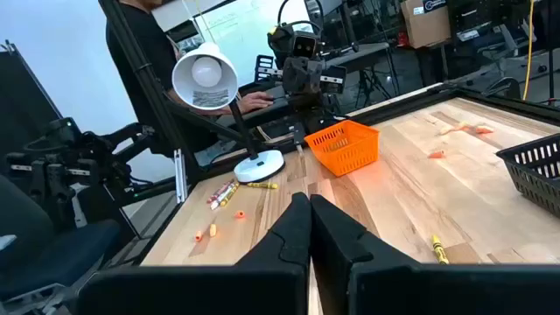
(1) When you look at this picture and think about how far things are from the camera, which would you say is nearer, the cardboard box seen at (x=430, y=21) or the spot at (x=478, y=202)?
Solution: the spot at (x=478, y=202)
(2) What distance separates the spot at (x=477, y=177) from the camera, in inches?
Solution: 15.5in
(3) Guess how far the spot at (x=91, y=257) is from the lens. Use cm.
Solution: 141.2cm
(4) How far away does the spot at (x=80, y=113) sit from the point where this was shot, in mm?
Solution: 2354mm
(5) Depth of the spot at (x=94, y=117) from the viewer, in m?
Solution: 2.464m
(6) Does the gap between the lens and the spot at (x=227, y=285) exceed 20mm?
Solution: yep
